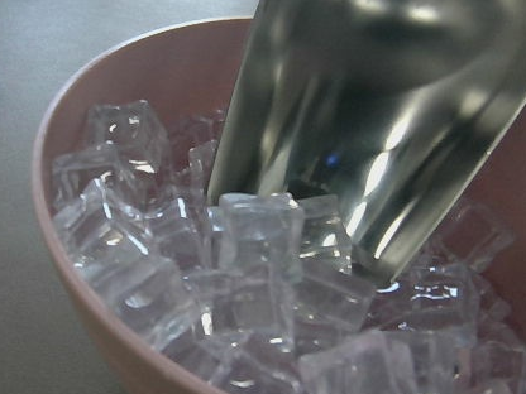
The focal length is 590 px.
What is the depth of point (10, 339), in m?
0.242
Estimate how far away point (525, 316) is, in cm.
22.3
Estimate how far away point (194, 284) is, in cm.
17.7
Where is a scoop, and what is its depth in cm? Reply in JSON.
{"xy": [405, 32], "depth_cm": 19.3}
